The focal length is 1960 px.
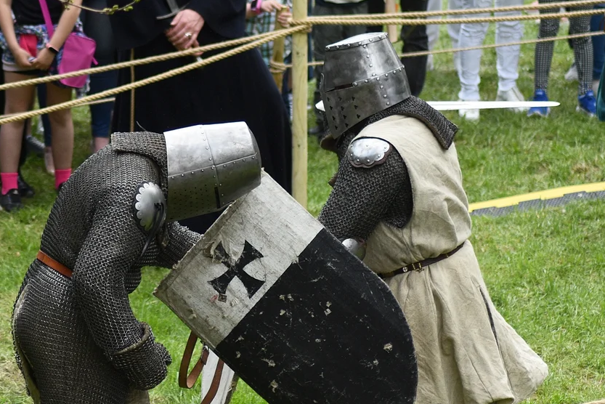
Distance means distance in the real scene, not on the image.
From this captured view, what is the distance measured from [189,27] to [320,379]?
447cm

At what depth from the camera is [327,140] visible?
6.01 m

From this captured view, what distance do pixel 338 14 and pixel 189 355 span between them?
8.44m

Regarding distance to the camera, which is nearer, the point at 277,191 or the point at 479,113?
the point at 277,191

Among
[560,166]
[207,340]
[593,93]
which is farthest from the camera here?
[593,93]

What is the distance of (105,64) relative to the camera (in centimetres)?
1342

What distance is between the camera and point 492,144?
13.4 m

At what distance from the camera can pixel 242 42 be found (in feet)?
30.0

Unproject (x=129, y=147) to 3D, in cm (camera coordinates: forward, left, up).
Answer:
(500, 44, 14)

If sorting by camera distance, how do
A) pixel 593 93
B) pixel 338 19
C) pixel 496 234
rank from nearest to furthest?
pixel 338 19 → pixel 496 234 → pixel 593 93

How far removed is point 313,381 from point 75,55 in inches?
257

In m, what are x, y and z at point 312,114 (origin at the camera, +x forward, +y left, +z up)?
(15.91, -0.08, 0.71)

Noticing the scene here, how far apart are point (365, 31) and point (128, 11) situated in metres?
4.96

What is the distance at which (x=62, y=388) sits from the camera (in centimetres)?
508

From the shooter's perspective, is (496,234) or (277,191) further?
(496,234)

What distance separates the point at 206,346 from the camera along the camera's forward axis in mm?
5284

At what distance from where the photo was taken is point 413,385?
16.7ft

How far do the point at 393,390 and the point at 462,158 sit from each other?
26.0ft

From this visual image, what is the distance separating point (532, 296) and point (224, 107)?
176 cm

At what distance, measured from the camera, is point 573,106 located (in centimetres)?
1484

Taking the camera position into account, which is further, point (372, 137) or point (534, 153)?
point (534, 153)

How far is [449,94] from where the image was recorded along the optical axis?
52.8ft

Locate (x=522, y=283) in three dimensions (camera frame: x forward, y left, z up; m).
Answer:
(9.26, -1.04, -0.38)
